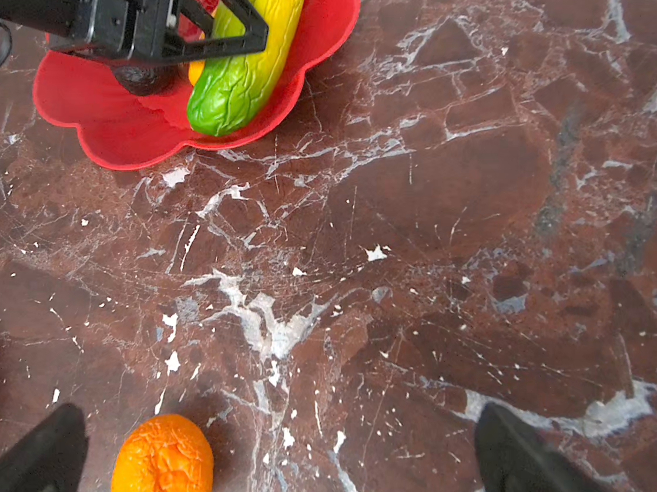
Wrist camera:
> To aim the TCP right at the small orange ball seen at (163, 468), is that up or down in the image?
Move down in the image.
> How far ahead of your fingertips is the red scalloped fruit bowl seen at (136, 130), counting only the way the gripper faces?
Roughly 23.4 cm.
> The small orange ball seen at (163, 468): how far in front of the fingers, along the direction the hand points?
5.8 cm forward.
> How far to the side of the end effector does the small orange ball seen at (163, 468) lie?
Roughly 5.4 cm left.
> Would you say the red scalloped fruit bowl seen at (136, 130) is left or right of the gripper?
Left, I think.
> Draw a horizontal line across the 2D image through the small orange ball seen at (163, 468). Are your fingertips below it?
No.
